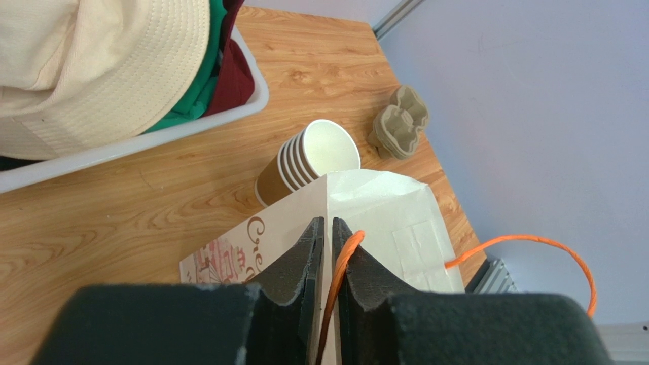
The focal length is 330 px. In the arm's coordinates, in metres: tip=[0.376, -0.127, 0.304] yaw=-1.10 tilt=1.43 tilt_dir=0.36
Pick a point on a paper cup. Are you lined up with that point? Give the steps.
Paper cup: pixel (274, 188)
Where the gripper would land if lowered straight down: (164, 308)
Gap right in the picture ≈ 0.087 m
Gap up in the picture ≈ 0.152 m
Picture right, in the arm's axes = (cos(yaw), sin(yaw)) = (cos(-1.10), sin(-1.10)) = (0.454, -0.891)
Picture up, in the arm's axes = (-sin(yaw), cos(yaw)) = (0.891, 0.454)
Move = gap right · picture right + gap up · picture up = 0.087 · (0.454, -0.891) + 0.152 · (0.891, 0.454) = (0.175, -0.009) m
New position = tip + move = (0.376, -0.127) + (0.175, -0.009) = (0.551, -0.136) m
Distance to move = √(0.175² + (-0.009)²) = 0.175 m
Lined up (within 0.02 m)? 0.175 ≥ 0.02, so no
